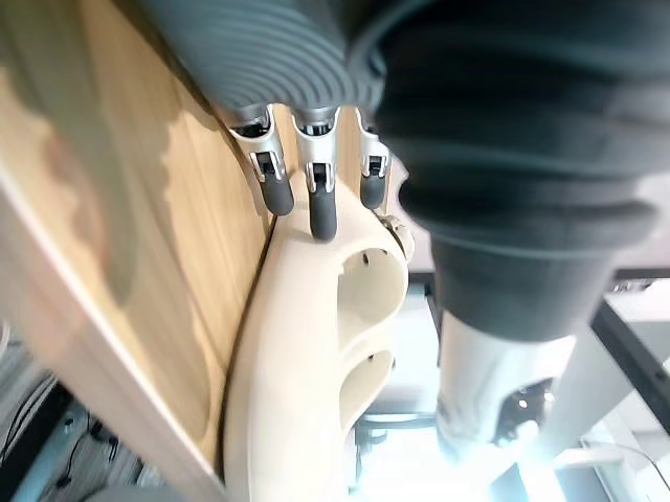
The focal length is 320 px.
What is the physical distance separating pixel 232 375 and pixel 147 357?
64 millimetres

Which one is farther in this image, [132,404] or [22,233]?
[132,404]

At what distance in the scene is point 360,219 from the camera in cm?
17.9

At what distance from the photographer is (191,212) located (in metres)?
0.085

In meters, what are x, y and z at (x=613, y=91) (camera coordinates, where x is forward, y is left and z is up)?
(0.043, -0.037, 0.023)

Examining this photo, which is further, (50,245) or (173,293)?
(173,293)

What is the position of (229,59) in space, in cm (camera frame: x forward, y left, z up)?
(6.3, 2.3, 4.0)

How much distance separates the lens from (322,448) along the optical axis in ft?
0.362

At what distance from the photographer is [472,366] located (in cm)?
6.6

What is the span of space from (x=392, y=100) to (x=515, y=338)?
0.047m

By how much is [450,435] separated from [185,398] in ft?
0.224

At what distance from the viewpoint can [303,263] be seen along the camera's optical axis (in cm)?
15.4

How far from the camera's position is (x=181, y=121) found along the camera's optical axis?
77 mm

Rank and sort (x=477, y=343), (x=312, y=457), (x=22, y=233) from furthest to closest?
(x=312, y=457), (x=477, y=343), (x=22, y=233)

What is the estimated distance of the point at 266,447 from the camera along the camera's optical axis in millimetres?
102

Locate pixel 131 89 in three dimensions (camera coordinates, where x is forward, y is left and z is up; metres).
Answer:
(0.054, 0.037, 0.030)

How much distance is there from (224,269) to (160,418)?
0.213 ft

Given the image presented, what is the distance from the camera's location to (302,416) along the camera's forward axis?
0.365 feet

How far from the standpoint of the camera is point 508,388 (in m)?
0.064

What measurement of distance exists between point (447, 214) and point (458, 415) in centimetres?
5.3

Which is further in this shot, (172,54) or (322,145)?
(322,145)

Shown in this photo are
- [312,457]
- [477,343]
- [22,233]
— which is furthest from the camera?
[312,457]

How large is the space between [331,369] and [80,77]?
0.118 m
